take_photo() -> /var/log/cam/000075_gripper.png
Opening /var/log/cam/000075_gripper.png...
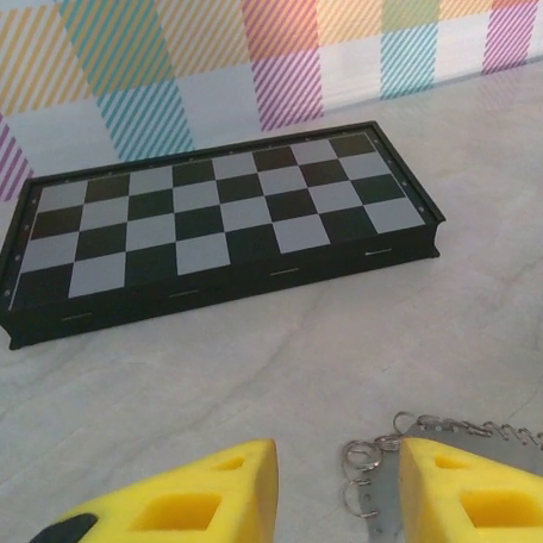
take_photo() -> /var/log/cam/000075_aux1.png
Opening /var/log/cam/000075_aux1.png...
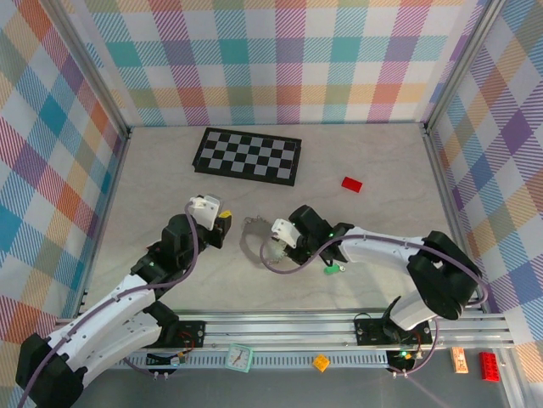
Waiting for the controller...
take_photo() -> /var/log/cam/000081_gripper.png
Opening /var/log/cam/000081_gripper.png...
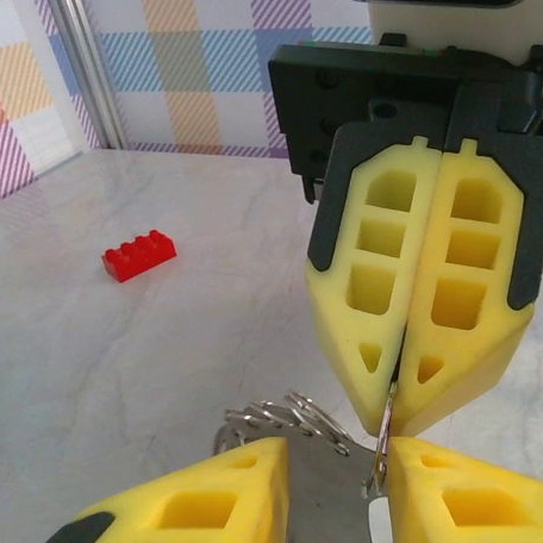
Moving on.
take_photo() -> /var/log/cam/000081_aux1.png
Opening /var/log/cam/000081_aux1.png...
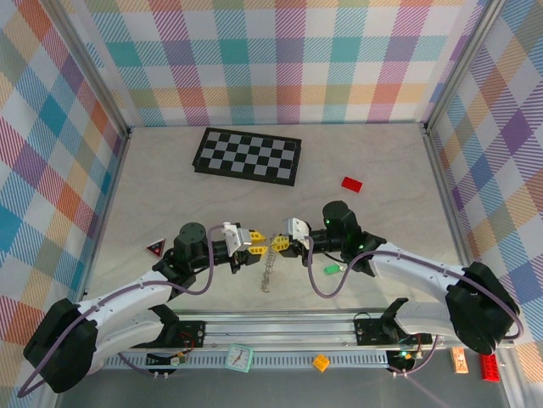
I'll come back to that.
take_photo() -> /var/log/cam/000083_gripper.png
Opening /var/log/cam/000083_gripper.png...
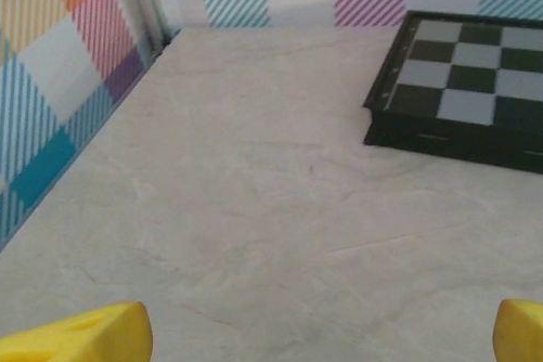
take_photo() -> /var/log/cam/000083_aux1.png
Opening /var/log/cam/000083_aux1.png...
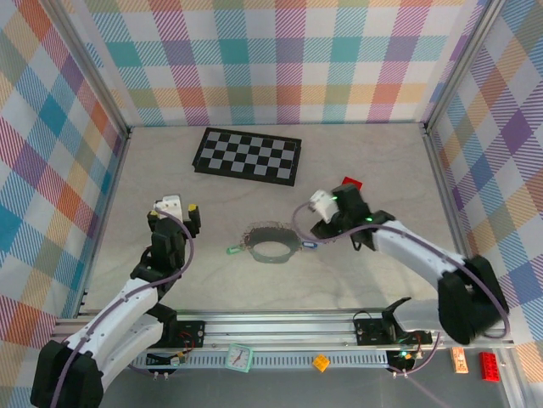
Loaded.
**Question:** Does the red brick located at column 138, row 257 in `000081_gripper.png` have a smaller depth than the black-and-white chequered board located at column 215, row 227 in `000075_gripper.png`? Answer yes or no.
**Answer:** No.

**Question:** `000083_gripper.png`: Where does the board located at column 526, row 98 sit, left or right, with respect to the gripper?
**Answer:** Right.

